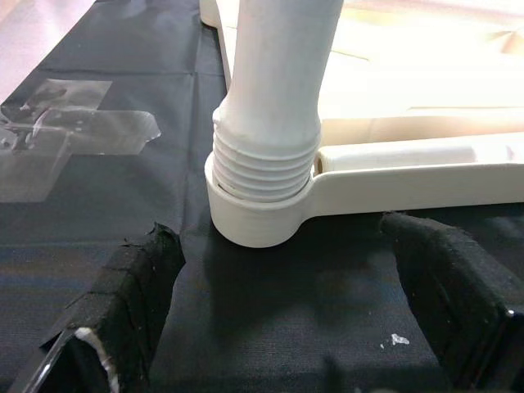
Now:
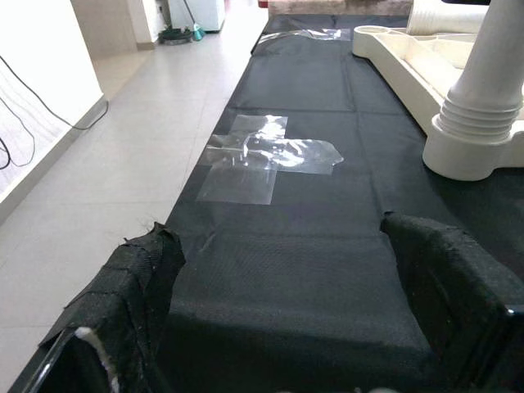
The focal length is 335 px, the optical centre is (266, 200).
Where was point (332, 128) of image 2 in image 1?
[162, 95]
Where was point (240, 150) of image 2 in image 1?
[31, 127]
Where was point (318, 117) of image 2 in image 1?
[149, 82]
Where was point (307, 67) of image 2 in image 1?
[158, 20]
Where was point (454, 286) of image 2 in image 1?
on the gripper
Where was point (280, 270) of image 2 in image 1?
[22, 295]
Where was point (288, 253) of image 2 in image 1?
[43, 268]
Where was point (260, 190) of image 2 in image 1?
[38, 181]
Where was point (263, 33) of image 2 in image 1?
out of view
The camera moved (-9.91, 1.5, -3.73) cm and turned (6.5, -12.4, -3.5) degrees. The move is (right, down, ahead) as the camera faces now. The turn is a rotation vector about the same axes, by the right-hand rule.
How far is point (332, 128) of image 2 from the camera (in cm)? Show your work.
Same point in image 1: (162, 95)
Lens distortion: small
Corrected for the turn = (162, 95) rotated by (-6.5, 12.4, 3.5) degrees = (244, 135)
Parallax in x = 244 - 332 = -88 px
Pixels from centre = 244 - 266 = -22 px
Depth = (focal length * move right - pixels from centre * move ahead) / parallax = (335 * (-9.91) - (-22) * (-3.73)) / (-88) = (-3319.85 - 82.06) / (-88) = -3401.91 / (-88) = 38.7 cm
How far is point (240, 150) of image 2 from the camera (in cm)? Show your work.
Same point in image 1: (31, 127)
Lens distortion: small
Corrected for the turn = (31, 127) rotated by (-6.5, 12.4, 3.5) degrees = (132, 162)
Parallax in x = 132 - 240 = -108 px
Pixels from centre = 132 - 266 = -134 px
Depth = (focal length * move right - pixels from centre * move ahead) / parallax = (335 * (-9.91) - (-134) * (-3.73)) / (-108) = (-3319.85 - 499.82) / (-108) = -3819.67 / (-108) = 35.4 cm
